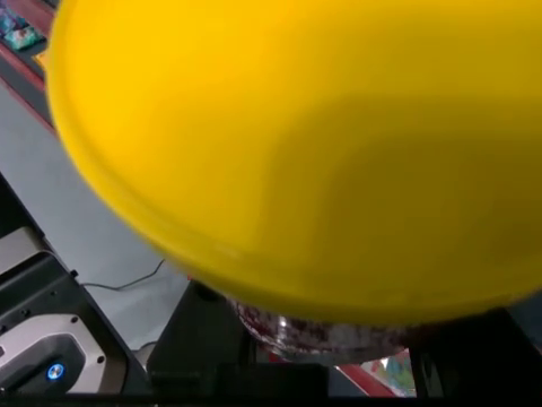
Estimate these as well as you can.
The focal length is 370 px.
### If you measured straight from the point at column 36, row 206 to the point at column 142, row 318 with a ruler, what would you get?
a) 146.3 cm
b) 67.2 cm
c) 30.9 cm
b

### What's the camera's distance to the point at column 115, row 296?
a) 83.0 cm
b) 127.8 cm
b

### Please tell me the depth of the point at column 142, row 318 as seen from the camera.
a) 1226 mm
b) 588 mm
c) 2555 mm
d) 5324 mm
a

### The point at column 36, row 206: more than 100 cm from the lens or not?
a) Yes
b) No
a

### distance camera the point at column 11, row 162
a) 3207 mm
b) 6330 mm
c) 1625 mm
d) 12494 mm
c

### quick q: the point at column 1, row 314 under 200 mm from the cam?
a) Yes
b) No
b

